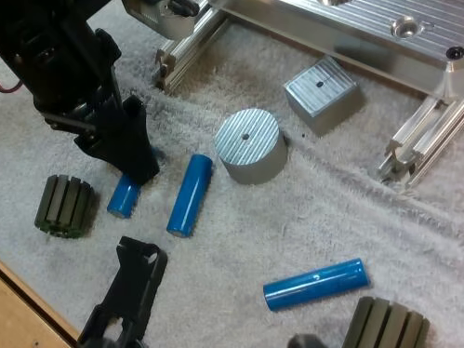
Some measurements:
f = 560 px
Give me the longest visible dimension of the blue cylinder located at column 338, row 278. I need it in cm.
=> My estimate is 6.4 cm.
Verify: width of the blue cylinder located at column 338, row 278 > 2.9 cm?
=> No
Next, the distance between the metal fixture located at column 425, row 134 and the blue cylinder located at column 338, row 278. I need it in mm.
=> Around 110 mm.
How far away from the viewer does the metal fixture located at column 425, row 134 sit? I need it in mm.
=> I'd say 370 mm.
